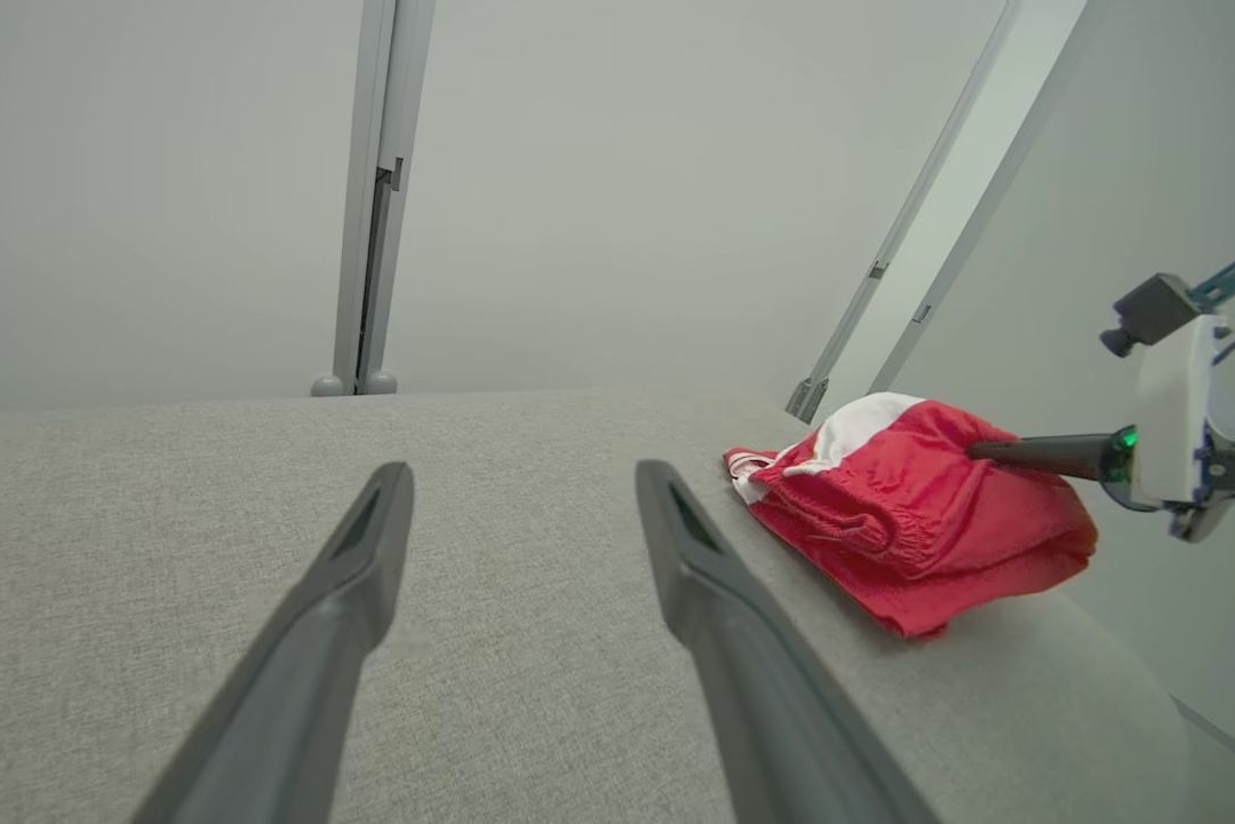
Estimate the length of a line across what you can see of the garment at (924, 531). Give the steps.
Physical size: about 15.3 cm
Opposite edges: (870, 396), (957, 614)
Apparent size = sqrt((957 - 870)^2 + (614 - 396)^2) = 235 px
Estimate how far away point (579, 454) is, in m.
0.410
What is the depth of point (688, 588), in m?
0.077
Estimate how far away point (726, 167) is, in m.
0.826
